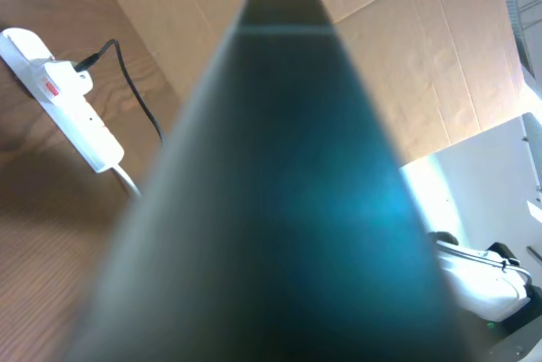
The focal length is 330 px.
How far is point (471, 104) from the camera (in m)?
0.818
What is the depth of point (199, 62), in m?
0.834
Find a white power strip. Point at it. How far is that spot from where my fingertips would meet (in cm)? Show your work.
Where the fingertips would meet: pixel (274, 301), depth ≈ 9.5 cm
White power strip: pixel (58, 86), depth ≈ 41.5 cm
Ahead = object depth − fingertip depth = 41.5 − 9.5 = 32.0 cm
Right of the fingertips ≈ -27.7 cm
Down from the fingertips ≈ -15.8 cm
Distance = √(ahead² + right² + down²) = √(32.0² + (-27.7)² + (-15.8)²) = 45.2 cm
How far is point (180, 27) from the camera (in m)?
0.802
